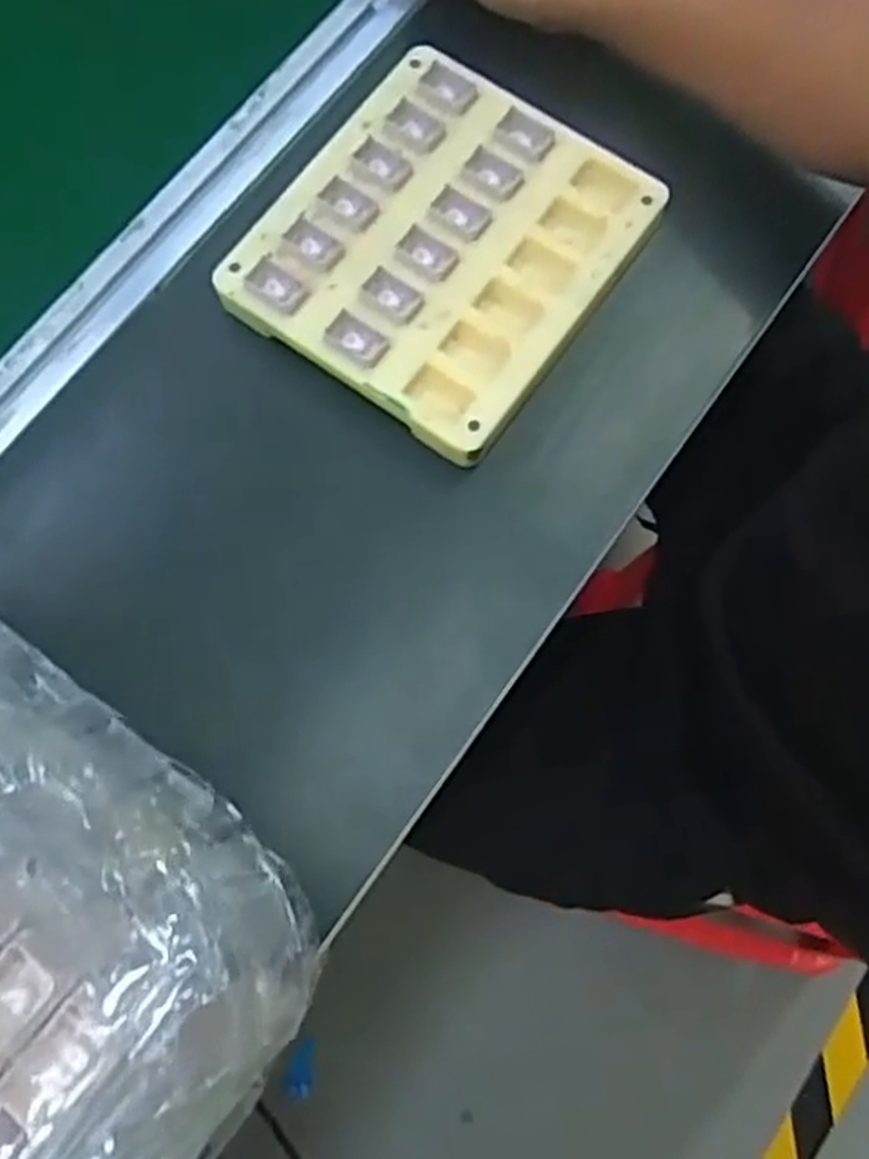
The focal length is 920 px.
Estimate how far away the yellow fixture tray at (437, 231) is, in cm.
51.9
